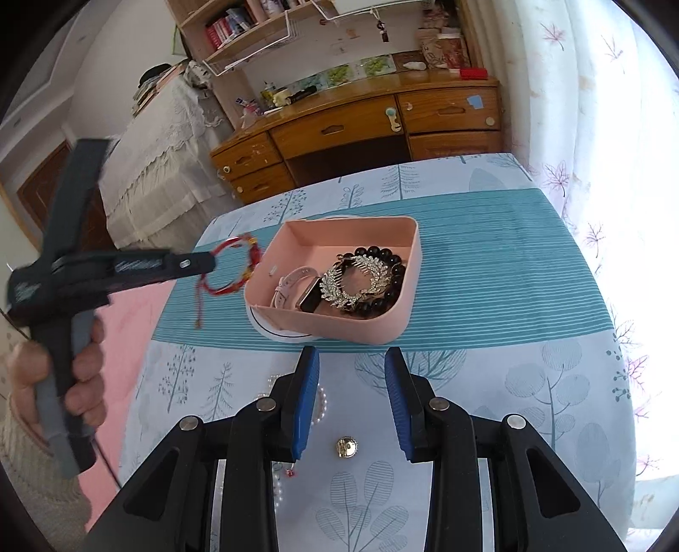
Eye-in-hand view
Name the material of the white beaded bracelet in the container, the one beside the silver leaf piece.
The beaded bracelet there is black; material unclear
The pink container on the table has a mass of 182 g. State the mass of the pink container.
The pink container has a mass of 182 g.
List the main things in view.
Jewelry, watch, pink container, table, wooden desk, curtain, grippers
Distance to the silver leaf brooch at (354, 282) exceeds distance to the tray at (407, 297) by how much?
Estimated 5 cm.
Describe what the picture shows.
A hand-held gripper holds a red bracelet beside a pink container of accessories on a patterned table, with another gripper's jaws in the foreground and a wooden desk behind.
